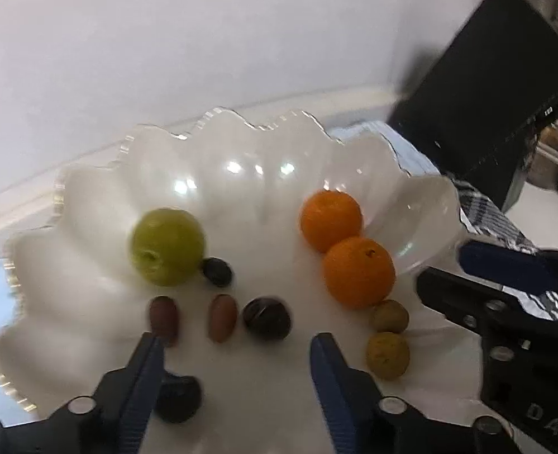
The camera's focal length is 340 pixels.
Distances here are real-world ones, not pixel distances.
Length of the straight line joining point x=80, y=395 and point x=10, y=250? In the real scene, point x=80, y=395 and point x=10, y=250 are separated by 8.4 cm, point to point.
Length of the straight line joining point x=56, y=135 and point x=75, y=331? In the real scene, point x=56, y=135 and point x=75, y=331 are separated by 13.8 cm, point to point.
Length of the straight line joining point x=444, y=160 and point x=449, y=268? In the real scene, point x=444, y=160 and point x=449, y=268 are separated by 18.4 cm, point to point.
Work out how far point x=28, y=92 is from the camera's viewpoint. In camera coordinates, point x=28, y=92 has a depth of 16.5 cm.
